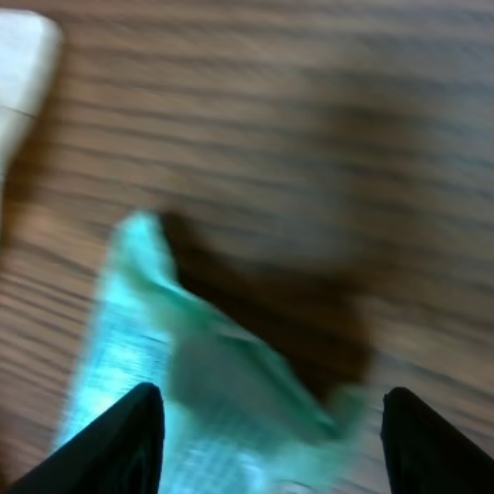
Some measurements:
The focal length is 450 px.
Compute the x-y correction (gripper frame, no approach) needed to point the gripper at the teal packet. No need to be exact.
3 cm left; 0 cm up
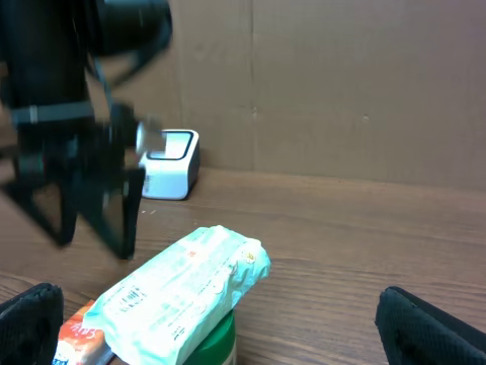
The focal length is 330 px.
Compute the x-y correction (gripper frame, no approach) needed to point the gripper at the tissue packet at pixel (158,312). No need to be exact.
4 cm left; 8 cm down
